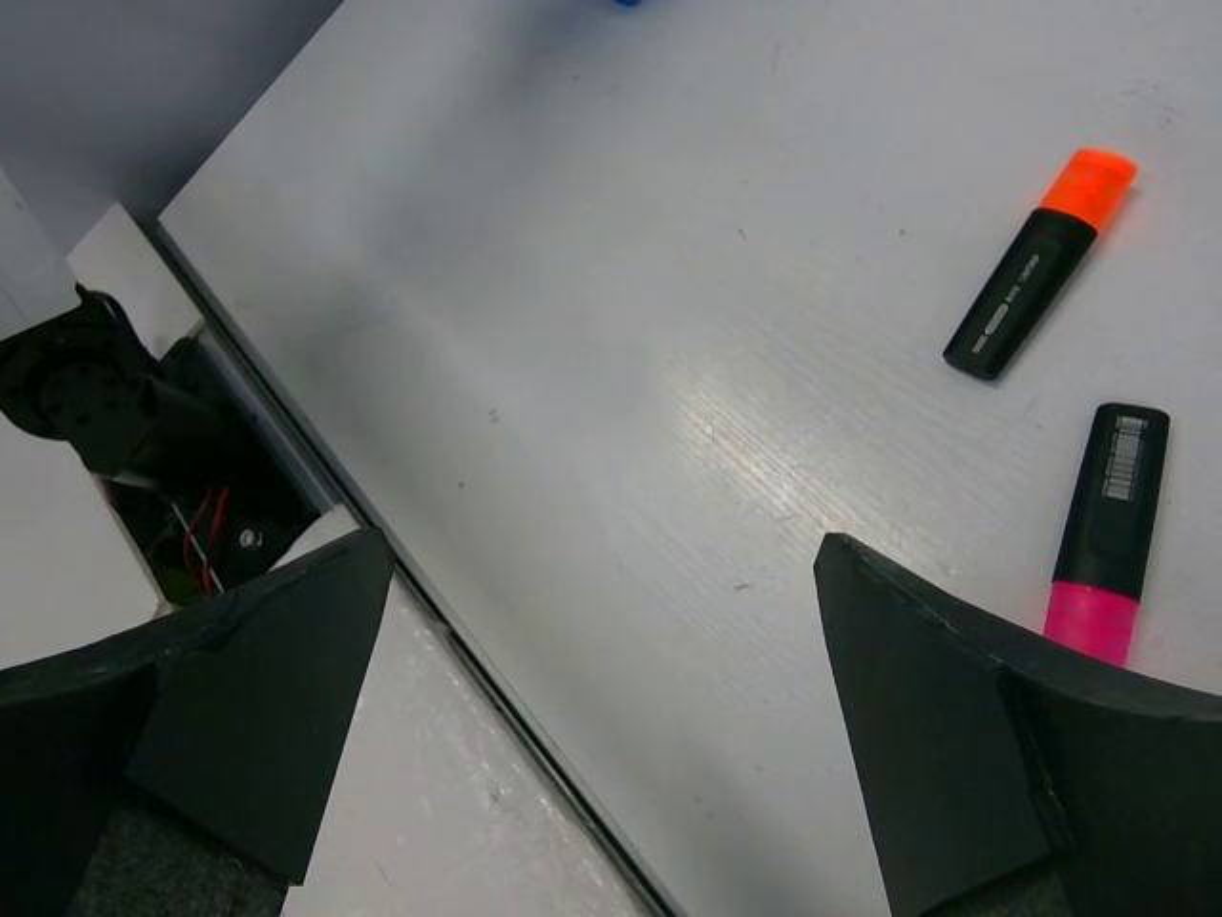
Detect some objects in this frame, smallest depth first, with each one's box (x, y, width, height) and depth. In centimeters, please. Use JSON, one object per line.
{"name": "pink highlighter", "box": [1043, 403, 127, 264], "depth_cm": 26.1}
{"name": "orange highlighter", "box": [943, 149, 195, 231], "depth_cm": 30.2}

